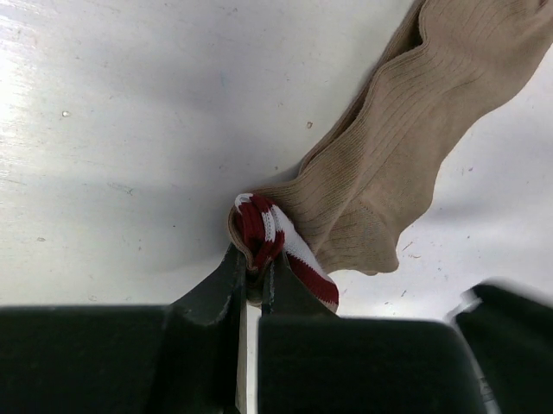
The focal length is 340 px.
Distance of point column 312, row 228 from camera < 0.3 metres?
yes
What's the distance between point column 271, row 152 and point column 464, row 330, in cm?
roughly 9.6 centimetres
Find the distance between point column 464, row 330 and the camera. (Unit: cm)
It's about 11.0 centimetres away.
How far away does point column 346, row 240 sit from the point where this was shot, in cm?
It's roughly 17.4 centimetres from the lens.
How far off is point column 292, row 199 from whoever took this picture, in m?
Estimated at 0.146 metres.
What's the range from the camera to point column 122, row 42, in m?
Maybe 0.100 metres.
